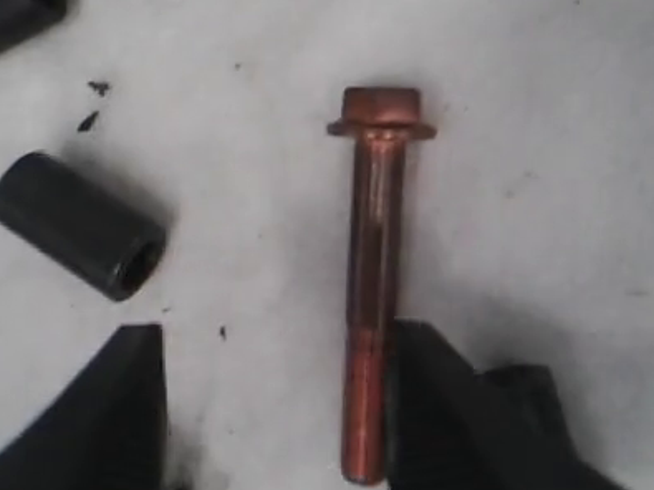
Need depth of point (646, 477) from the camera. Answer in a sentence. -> Relative to the camera, point (646, 477) sits at a depth of 15.9 cm.
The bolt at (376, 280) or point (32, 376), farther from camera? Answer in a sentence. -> In terms of distance to the camera, between the bolt at (376, 280) and point (32, 376) the larger belongs to point (32, 376).
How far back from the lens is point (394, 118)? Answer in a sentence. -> The depth of point (394, 118) is 14.7 cm.
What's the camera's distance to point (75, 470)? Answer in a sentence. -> The camera is separated from point (75, 470) by 7.9 cm.
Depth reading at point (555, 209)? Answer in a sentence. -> Point (555, 209) has a depth from the camera of 15.8 cm.
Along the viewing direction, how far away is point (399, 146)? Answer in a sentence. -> Point (399, 146) has a depth from the camera of 15.2 cm.
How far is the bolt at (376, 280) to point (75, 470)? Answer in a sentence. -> Point (75, 470) lies at a distance from the bolt at (376, 280) of about 8.7 cm.
